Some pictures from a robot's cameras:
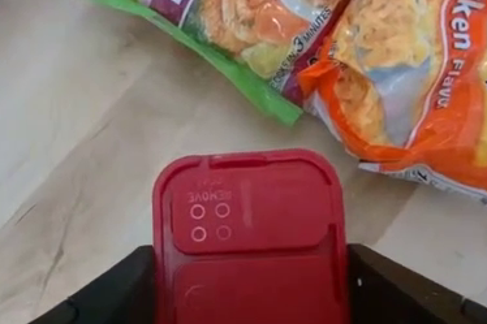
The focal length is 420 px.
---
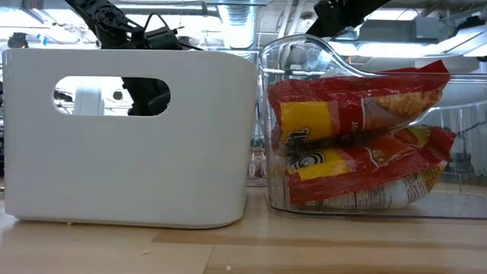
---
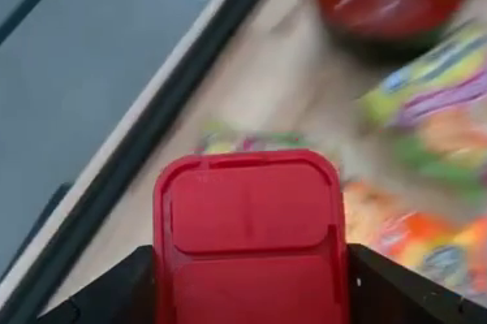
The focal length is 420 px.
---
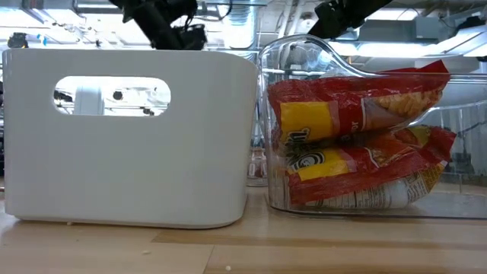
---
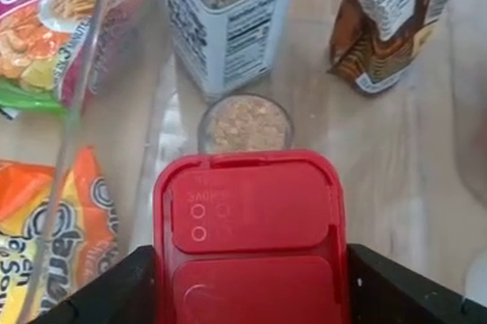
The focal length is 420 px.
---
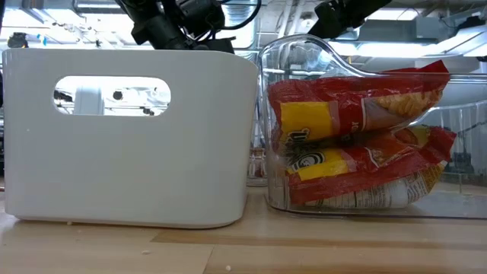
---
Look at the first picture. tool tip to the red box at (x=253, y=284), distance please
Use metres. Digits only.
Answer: 0.012
